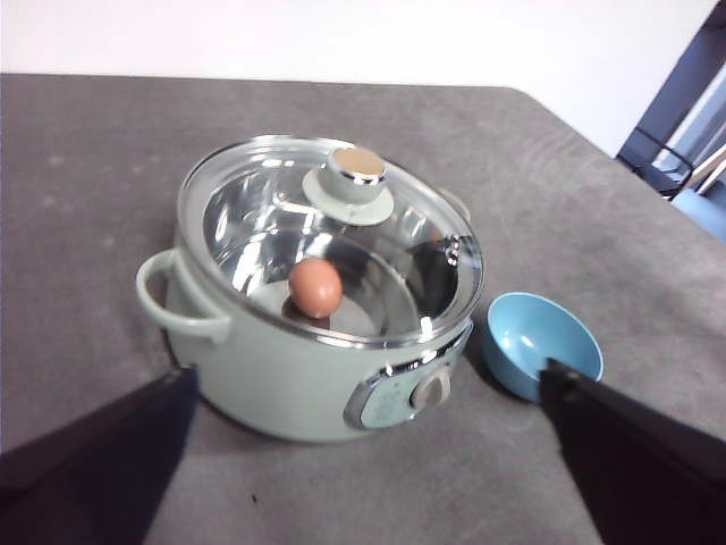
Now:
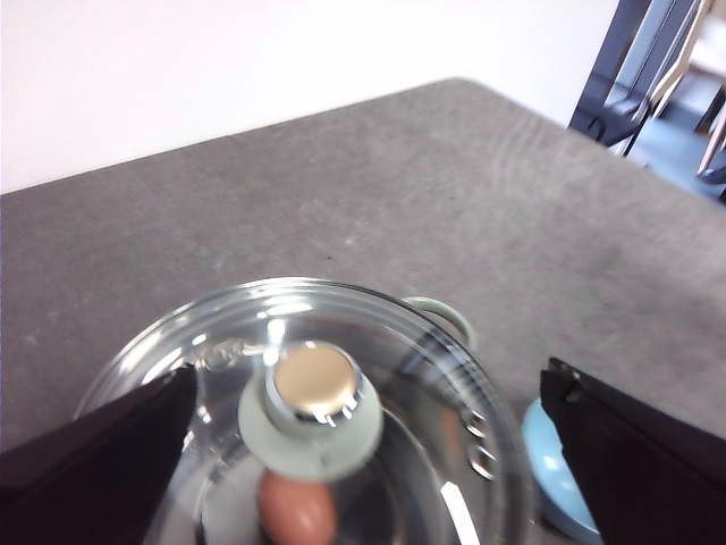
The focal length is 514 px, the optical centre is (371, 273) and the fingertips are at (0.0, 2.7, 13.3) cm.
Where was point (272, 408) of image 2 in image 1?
[328, 173]
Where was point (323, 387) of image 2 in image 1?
[362, 169]
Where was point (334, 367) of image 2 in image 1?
[371, 162]
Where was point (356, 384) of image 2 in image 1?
[382, 174]
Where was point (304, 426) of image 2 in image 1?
[346, 181]
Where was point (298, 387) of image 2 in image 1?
[347, 163]
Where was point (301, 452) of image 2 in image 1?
[338, 206]
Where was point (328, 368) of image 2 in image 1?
[368, 162]
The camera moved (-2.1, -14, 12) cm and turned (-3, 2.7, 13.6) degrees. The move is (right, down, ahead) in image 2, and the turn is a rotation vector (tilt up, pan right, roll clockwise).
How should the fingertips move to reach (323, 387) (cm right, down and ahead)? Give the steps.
Match in image 1: (362, 169)
Lens distortion: small
With the camera's turn undone = (362, 169) rotated by (3, -2.7, -13.6) degrees = (310, 149)
Parallax in y = 149 - 387 = -238 px
Pixels from centre = 149 - 273 = -124 px
Depth = (focal length * move down - pixels from centre * move ahead) / parallax = (514 * (-14) - (-124) * 12) / (-238) = (-7196 - (-1488)) / (-238) = -5708 / (-238) = 24.0 cm
Right of the camera = (x - centre x) * depth / focal length = (323 - 371) * 24.0 / 514 = -2.2 cm
Down from the camera = (y - centre y) * depth / focal length = (387 - 273) * 24.0 / 514 = 5.3 cm
Offset = (right, down, depth) - fingertips = (-2.2, 5.3, 24.0) - (0.0, 2.7, 13.3) = (-2.2, 2.6, 10.7) cm
Between the fingers? no
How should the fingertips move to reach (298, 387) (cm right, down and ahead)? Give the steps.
Match in image 1: (347, 163)
Lens distortion: small
With the camera's turn undone = (347, 163) rotated by (3, -2.7, -13.6) degrees = (294, 146)
Parallax in y = 146 - 387 = -241 px
Pixels from centre = 146 - 273 = -127 px
Depth = (focal length * move down - pixels from centre * move ahead) / parallax = (514 * (-14) - (-127) * 12) / (-241) = (-7196 - (-1524)) / (-241) = -5672 / (-241) = 23.5 cm
Right of the camera = (x - centre x) * depth / focal length = (298 - 371) * 23.5 / 514 = -3.3 cm
Down from the camera = (y - centre y) * depth / focal length = (387 - 273) * 23.5 / 514 = 5.2 cm
Offset = (right, down, depth) - fingertips = (-3.3, 5.2, 23.5) - (0.0, 2.7, 13.3) = (-3.3, 2.5, 10.2) cm
Between the fingers? no
